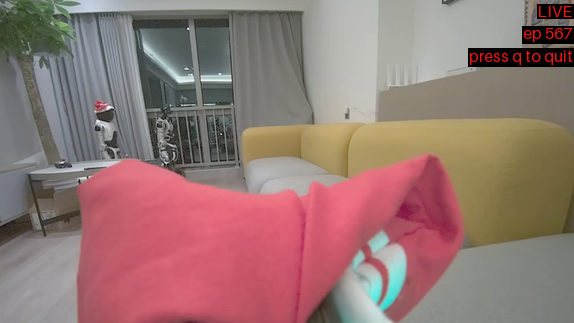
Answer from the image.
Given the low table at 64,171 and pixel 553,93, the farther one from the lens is the low table at 64,171.
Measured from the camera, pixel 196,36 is 12.8 ft away.
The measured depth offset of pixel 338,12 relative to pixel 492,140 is 6.2 ft.
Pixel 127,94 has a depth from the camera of 11.5 ft.
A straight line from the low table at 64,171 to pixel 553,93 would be 9.0 ft long.
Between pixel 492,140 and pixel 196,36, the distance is 12.6 ft.
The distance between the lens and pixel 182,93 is 12.9 ft.
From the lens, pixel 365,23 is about 7.5 ft away.
